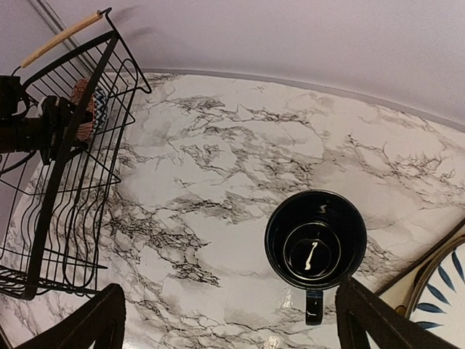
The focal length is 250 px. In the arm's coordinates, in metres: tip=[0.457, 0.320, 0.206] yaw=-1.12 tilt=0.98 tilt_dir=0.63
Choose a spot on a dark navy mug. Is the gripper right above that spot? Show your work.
Dark navy mug: pixel (316, 241)
Going straight down, the gripper lands at: (273, 297)
Error right in the image ≈ 0.054 m
Error up in the image ≈ 0.059 m
Image right, in the arm's axes = (cos(yaw), sin(yaw)) = (cos(-1.12), sin(-1.12)) = (0.436, -0.900)
Image up, in the arm's axes = (-sin(yaw), cos(yaw)) = (0.900, 0.436)
Move = error right × image right + error up × image up = 0.054 × (0.436, -0.900) + 0.059 × (0.900, 0.436) = (0.077, -0.023) m
New position = tip + move = (0.457, 0.320) + (0.077, -0.023) = (0.534, 0.297) m
Length of the move = √(0.077² + (-0.023)²) = 0.080 m
Lined up (within 0.02 m)? 0.080 ≥ 0.02, so no
